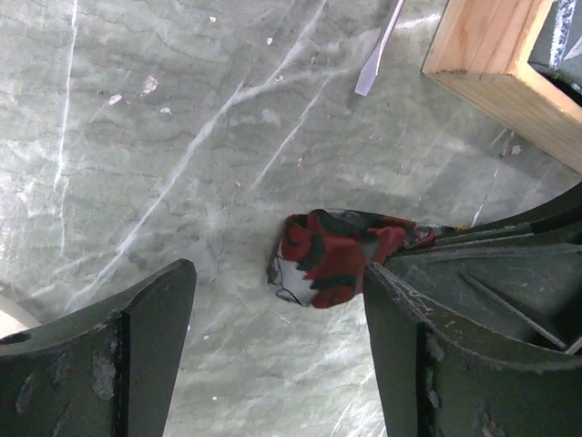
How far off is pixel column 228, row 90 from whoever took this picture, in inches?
6.0 inches
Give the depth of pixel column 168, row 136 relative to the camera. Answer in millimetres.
149 millimetres
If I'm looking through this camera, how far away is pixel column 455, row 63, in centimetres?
16.9 centimetres
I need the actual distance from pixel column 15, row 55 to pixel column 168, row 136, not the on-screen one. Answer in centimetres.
5.2 centimetres
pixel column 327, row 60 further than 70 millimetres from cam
Yes
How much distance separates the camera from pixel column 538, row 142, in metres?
0.228 metres
